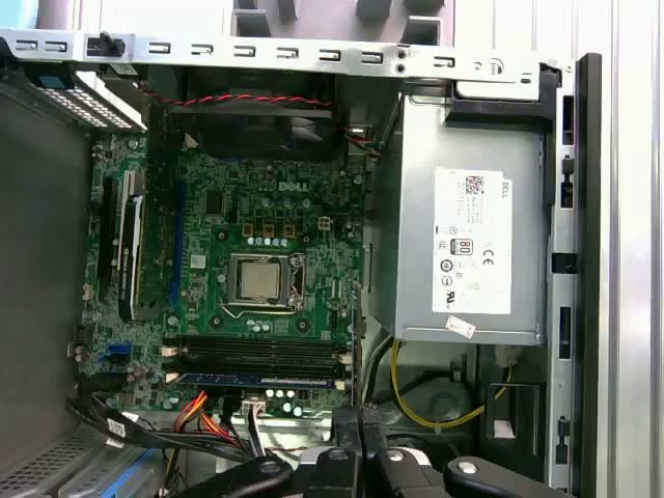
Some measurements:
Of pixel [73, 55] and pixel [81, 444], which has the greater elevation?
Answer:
It's pixel [73, 55].
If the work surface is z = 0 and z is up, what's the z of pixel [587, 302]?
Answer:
It's 16.6 cm up.
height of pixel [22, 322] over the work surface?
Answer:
Its height is 7.0 cm.
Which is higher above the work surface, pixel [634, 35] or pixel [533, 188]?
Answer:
Pixel [533, 188] is higher.
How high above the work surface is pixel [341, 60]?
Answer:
It's 16.7 cm up.
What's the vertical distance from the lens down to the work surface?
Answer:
The camera is at 37.0 cm.
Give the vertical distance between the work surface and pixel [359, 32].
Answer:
It's 0.0 cm up.
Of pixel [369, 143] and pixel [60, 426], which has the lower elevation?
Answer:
It's pixel [60, 426].
